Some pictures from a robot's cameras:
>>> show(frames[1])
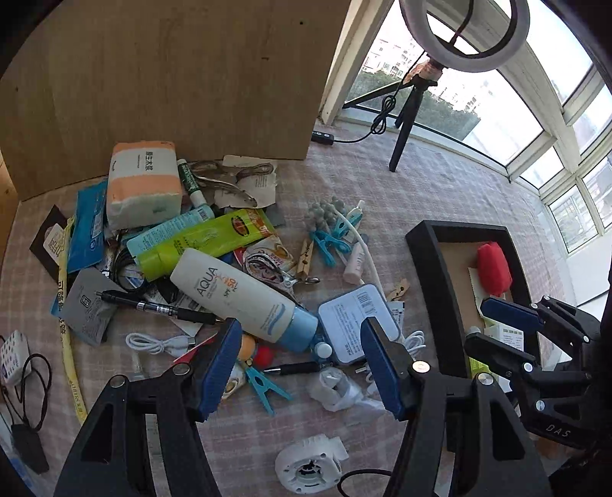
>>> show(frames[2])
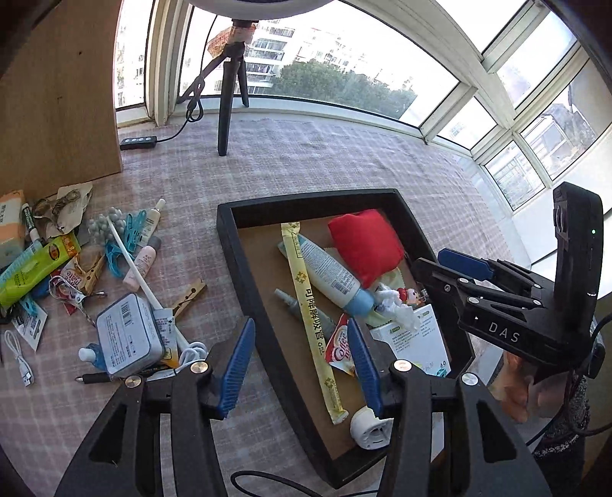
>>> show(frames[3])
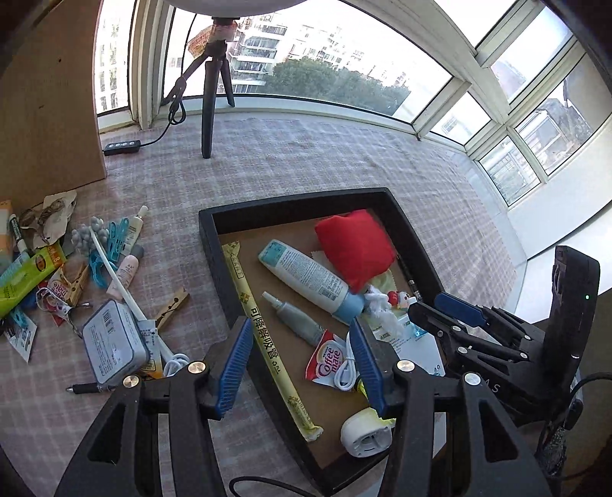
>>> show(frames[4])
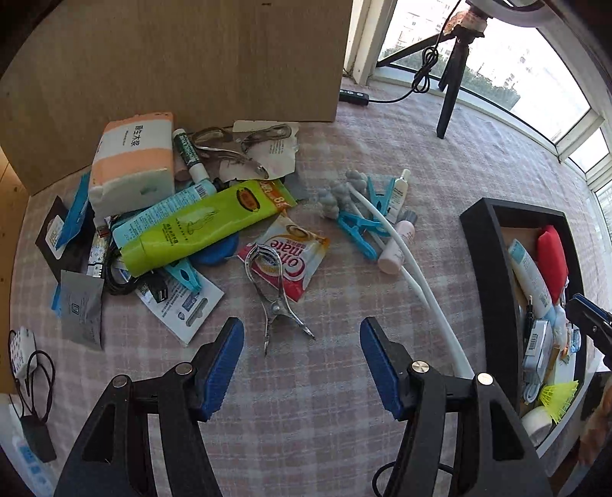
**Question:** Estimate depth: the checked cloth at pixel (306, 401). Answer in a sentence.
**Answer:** Looking through the camera, the checked cloth at pixel (306, 401) is about 16.2 cm away.

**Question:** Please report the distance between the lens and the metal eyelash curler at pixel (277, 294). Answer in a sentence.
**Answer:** In this image, the depth of the metal eyelash curler at pixel (277, 294) is roughly 18.6 cm.

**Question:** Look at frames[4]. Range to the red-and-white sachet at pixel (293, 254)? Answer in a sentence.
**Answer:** The camera sees the red-and-white sachet at pixel (293, 254) at a depth of 18.9 cm.

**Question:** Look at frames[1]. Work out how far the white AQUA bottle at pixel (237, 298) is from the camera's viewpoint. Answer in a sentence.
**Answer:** The white AQUA bottle at pixel (237, 298) appears at a camera distance of 19.1 cm.

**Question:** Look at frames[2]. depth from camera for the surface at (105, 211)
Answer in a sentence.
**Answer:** From the lens, the surface at (105, 211) is about 22.9 cm away.

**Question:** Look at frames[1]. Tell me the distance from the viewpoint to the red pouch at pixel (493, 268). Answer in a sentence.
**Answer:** The distance between the lens and the red pouch at pixel (493, 268) is 30.5 cm.

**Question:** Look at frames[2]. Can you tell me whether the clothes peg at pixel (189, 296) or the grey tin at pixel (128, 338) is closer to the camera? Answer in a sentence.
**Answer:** Comparing the clothes peg at pixel (189, 296) and the grey tin at pixel (128, 338), the smaller distance from the camera belongs to the grey tin.

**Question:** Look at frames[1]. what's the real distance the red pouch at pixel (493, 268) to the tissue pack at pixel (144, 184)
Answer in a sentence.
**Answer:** The distance from the red pouch at pixel (493, 268) to the tissue pack at pixel (144, 184) is 50.7 cm.

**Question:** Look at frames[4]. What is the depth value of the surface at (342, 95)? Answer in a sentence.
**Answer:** Looking through the camera, the surface at (342, 95) is about 25.8 cm away.

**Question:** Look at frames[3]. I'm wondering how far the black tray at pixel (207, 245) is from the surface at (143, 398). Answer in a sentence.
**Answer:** The distance of the surface at (143, 398) from the black tray at pixel (207, 245) is about 19.7 cm.

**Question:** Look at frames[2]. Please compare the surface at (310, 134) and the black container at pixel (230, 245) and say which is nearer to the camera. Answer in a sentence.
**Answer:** Of the surface at (310, 134) and the black container at pixel (230, 245), the camera is closer to the black container at pixel (230, 245).

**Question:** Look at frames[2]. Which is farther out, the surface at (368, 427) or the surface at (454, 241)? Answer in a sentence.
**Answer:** Between the surface at (368, 427) and the surface at (454, 241), the greater distance from the camera belongs to the surface at (454, 241).

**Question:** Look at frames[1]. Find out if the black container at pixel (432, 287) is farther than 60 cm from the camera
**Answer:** No

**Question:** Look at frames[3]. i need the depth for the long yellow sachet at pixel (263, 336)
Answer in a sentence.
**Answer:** The distance from the camera to the long yellow sachet at pixel (263, 336) is 23.9 cm.

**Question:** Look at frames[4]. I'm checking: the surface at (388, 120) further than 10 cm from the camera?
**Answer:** Yes

